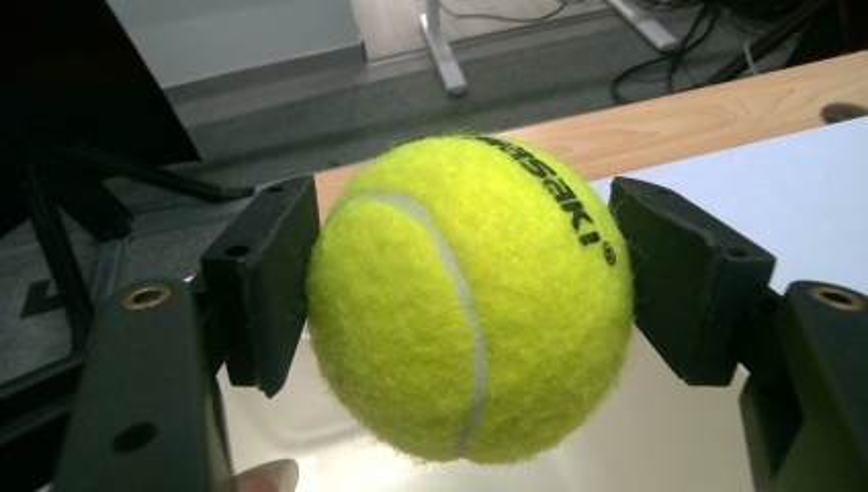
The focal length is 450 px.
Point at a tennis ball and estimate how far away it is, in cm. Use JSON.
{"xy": [471, 281], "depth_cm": 7.9}
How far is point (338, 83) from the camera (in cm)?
162.0
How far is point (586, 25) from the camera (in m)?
1.752
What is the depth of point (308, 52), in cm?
163.9
